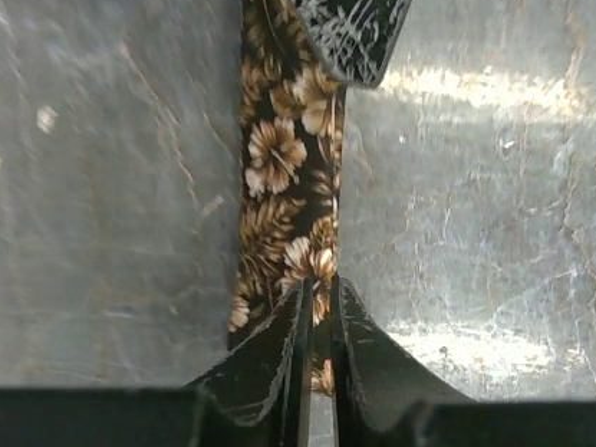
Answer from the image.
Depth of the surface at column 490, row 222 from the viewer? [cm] 20.4 cm
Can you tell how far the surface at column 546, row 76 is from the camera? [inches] 7.8 in
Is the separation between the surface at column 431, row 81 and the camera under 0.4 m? Yes
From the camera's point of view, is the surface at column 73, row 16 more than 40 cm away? No
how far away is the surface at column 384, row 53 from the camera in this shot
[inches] 4.8 in
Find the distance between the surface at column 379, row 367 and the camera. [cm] 8.8 cm
